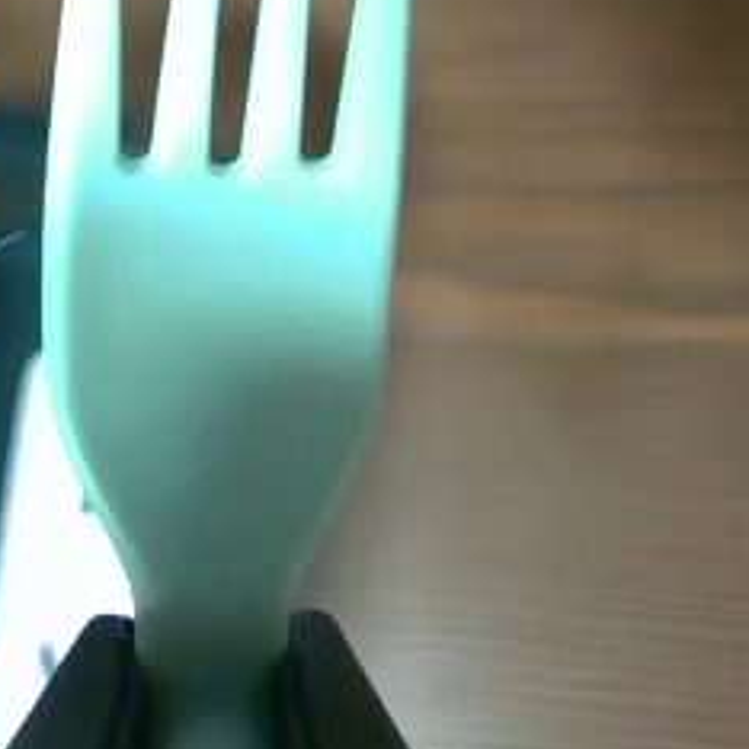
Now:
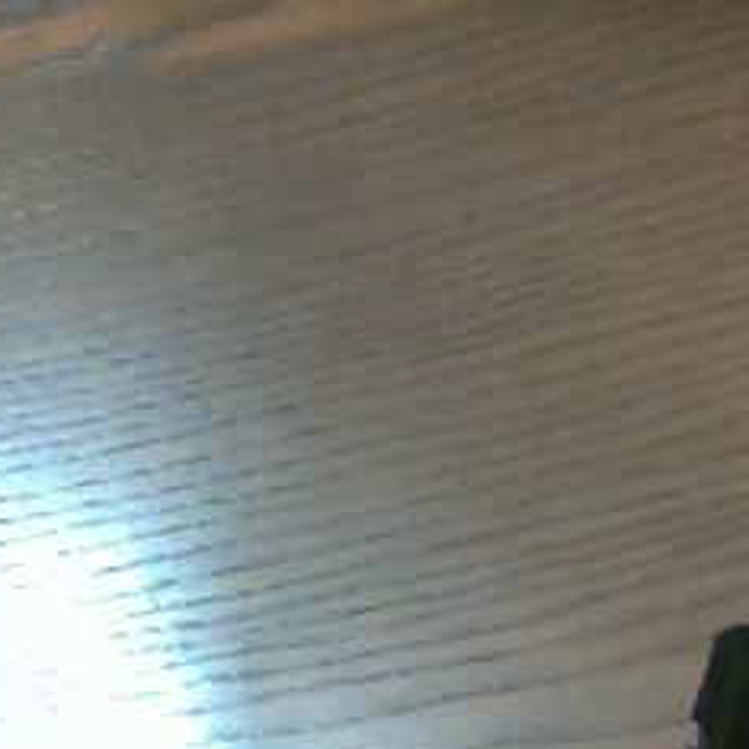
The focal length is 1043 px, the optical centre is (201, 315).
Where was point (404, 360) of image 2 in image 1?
out of view
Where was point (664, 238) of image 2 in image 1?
out of view
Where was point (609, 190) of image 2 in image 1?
out of view
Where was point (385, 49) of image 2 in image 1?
out of view
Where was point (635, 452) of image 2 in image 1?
out of view
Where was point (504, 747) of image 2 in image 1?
out of view
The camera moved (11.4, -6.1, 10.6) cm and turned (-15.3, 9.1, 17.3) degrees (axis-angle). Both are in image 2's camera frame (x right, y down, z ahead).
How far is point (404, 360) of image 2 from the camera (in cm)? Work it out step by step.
In image 1: out of view, so can't triangulate
Depth: about 21.7 cm
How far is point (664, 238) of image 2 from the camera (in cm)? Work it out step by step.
In image 1: out of view, so can't triangulate
Depth: about 21.0 cm
